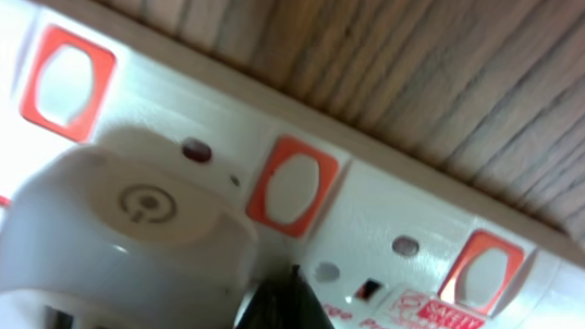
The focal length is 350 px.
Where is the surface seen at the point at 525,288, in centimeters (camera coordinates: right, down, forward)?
(5.9, 3.1, 8.9)

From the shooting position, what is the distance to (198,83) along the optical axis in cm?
7.6

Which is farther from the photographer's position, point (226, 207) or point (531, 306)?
point (531, 306)

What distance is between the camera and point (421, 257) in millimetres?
86

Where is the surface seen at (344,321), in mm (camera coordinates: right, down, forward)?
(15, 45, 99)

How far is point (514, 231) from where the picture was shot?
0.09 meters

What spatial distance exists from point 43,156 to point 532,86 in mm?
118

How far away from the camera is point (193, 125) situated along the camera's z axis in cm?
7.7

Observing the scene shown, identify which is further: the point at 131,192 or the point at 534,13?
the point at 534,13

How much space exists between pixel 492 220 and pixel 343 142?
43 millimetres

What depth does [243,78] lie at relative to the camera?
0.09 meters

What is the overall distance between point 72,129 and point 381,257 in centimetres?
7.7

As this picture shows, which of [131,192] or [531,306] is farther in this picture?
[531,306]

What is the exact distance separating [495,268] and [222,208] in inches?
2.73

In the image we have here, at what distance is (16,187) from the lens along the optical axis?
8.6 centimetres

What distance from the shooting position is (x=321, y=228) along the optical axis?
8.3cm

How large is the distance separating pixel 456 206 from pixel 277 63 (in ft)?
0.18

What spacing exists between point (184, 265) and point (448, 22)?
0.08 metres

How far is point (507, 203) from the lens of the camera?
104mm

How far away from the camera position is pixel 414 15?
8.2cm

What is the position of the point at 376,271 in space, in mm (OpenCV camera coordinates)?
(21, 27, 88)
